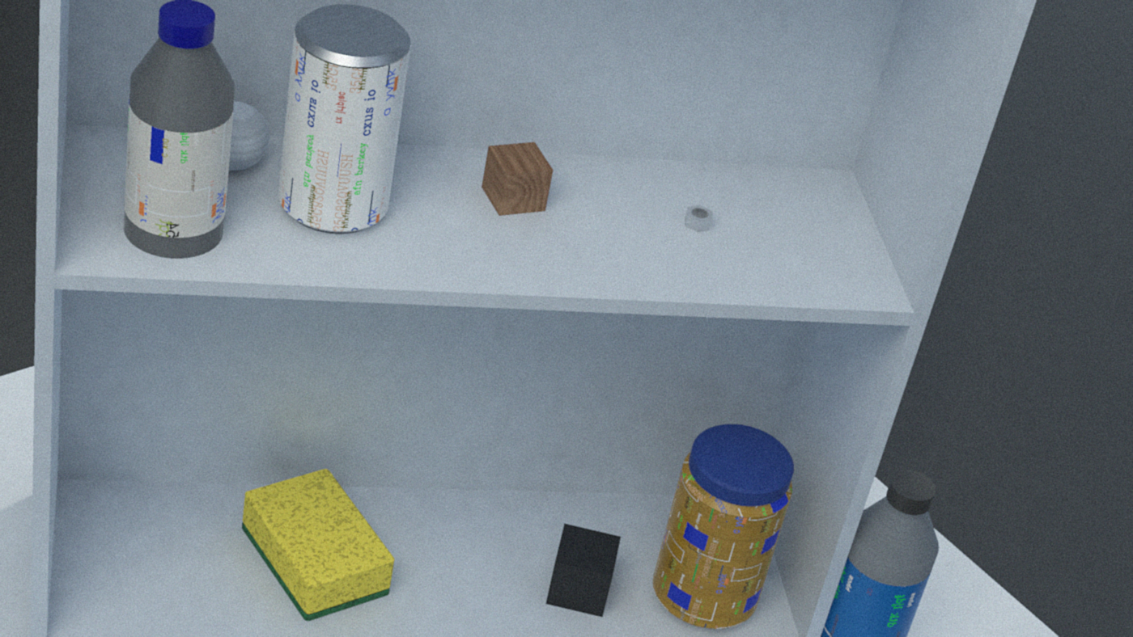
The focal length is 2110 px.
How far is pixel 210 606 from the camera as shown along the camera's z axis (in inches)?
55.09

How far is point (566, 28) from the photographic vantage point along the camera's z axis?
51.21 inches

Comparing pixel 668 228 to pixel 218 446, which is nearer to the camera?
pixel 668 228

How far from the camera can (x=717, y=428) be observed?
1424 mm

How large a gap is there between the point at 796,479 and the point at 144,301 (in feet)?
1.532

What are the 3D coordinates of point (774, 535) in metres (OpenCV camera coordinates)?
(0.139, 0.146, 1.417)

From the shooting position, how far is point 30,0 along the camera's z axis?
11.689ft

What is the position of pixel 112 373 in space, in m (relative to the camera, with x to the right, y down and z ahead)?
(-0.305, 0.037, 1.418)

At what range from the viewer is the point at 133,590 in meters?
1.399

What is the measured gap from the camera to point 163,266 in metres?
1.197

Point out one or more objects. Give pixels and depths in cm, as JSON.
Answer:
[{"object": "jar", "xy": [723, 525], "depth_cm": 139.4}]

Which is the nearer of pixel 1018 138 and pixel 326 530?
pixel 326 530

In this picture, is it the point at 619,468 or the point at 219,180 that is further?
the point at 619,468

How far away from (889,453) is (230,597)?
5.621 feet

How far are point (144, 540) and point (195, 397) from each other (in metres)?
0.103

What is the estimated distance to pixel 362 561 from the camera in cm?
140.6

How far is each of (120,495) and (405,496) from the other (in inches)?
7.87

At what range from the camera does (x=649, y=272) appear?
1.271 meters
